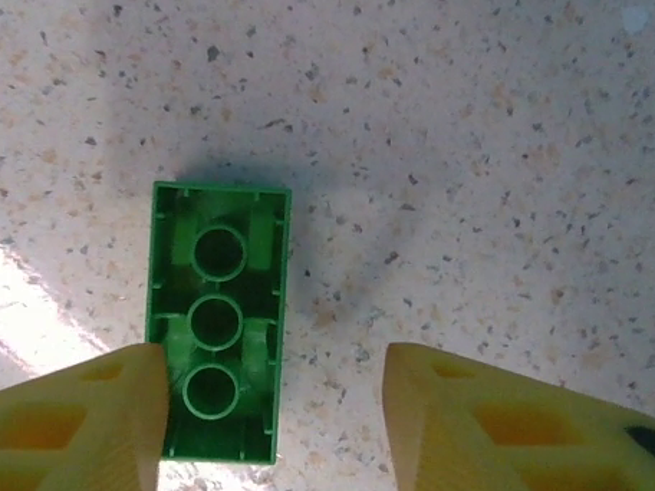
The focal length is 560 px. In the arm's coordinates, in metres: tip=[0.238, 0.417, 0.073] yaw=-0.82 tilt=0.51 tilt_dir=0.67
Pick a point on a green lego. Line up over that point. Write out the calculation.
Green lego: pixel (221, 237)
Where the gripper would land: (266, 319)
Gap right in the image ~ -0.010 m
Gap up in the image ~ 0.019 m
Image right, in the arm's axes = (cos(yaw), sin(yaw)) = (cos(-0.82), sin(-0.82)) = (0.682, -0.731)
Image up, in the arm's axes = (-sin(yaw), cos(yaw)) = (0.731, 0.682)
Move = gap right * image right + gap up * image up = -0.010 * (0.682, -0.731) + 0.019 * (0.731, 0.682) = (0.007, 0.020) m
Target = tip + move = (0.238, 0.417) + (0.007, 0.020) = (0.245, 0.437) m
Length of the move = sqrt(0.007**2 + 0.020**2) = 0.021 m
Lined up before moving (within 0.02 m)? 0.021 >= 0.02, so no
